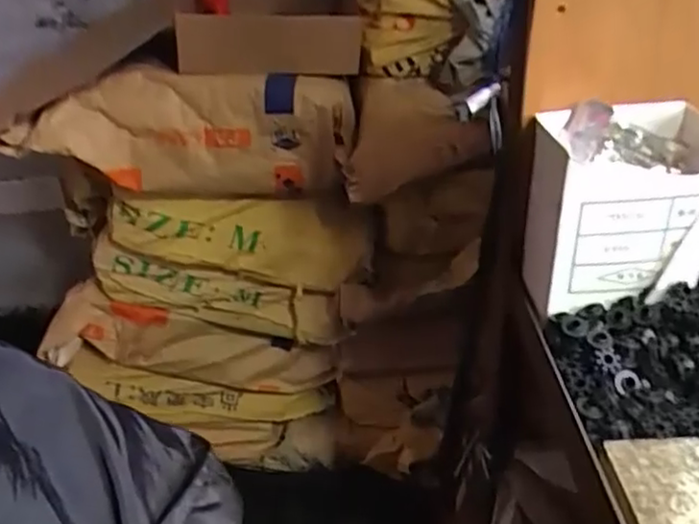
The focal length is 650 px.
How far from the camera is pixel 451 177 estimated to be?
3.400 ft

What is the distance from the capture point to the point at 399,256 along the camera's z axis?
115.9 cm

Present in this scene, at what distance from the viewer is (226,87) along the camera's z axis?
0.939 m

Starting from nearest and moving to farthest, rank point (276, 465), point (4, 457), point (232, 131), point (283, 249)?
1. point (4, 457)
2. point (232, 131)
3. point (283, 249)
4. point (276, 465)

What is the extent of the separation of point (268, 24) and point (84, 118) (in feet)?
1.051

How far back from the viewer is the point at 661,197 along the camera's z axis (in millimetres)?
492

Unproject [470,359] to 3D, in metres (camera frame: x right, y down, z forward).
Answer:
(0.147, 0.120, 0.812)

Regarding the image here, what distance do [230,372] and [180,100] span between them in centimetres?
58.1

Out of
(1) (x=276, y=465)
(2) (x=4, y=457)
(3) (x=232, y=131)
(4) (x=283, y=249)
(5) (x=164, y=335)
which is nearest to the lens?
(2) (x=4, y=457)

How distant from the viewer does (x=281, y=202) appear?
109.4 centimetres

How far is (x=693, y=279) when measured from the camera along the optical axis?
0.523m

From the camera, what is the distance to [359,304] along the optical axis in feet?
3.625

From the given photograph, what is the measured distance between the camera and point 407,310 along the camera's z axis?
1.134 meters

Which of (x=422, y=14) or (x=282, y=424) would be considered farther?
(x=282, y=424)

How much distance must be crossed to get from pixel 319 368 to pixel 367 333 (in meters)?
0.157

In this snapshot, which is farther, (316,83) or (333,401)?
(333,401)

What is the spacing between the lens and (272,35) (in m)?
0.950

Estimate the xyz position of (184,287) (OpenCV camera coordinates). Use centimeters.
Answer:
(-30.2, 4.7, 117.9)

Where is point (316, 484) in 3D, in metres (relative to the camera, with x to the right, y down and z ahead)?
(-0.069, 0.460, 1.350)

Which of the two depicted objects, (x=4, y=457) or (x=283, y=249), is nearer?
(x=4, y=457)

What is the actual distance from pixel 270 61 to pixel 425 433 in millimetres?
738

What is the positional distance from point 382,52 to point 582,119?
57.6 cm

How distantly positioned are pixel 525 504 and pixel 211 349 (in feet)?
2.303
